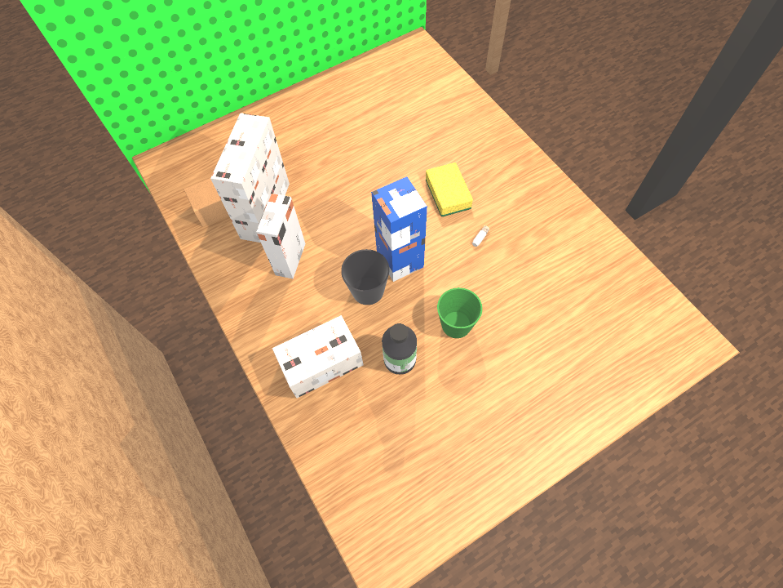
From where the picture was taken, the sponge at 449,189 is about 45.1 inches away.
From where the picture was taken, the box at 281,235 is about 38.7 inches away.
From where the picture was taken, the surface at 637,379 is about 38.9 inches away.
From where the picture was taken, the plug at 480,236 is about 43.9 inches away.
